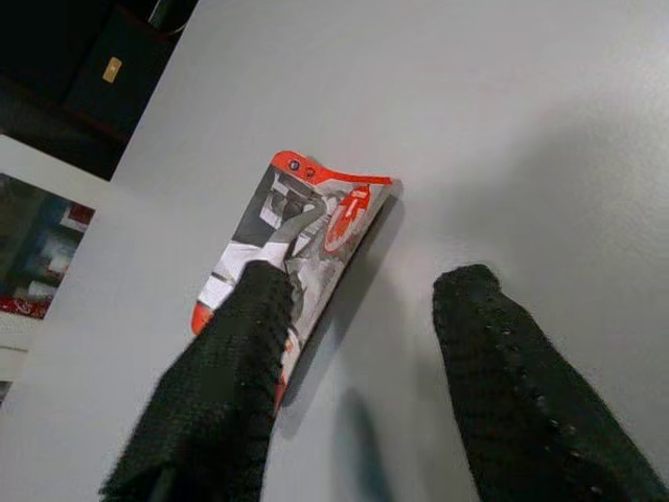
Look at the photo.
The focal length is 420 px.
**depth of point (651,211)
1. 3.8cm
2. 7.4cm
3. 14.2cm
4. 2.0cm**
2

**Depth comparison between point (520,306) and point (487,31): which is farther?
1. point (520,306)
2. point (487,31)**
2

**Ranking point (450,323) and point (620,288) by distance from the camera, which comes out farther?
1. point (450,323)
2. point (620,288)**
1

**Roughly how far is point (401,291) from point (487,31) in the actual scene?
1. 3.6cm
2. 7.6cm**
2

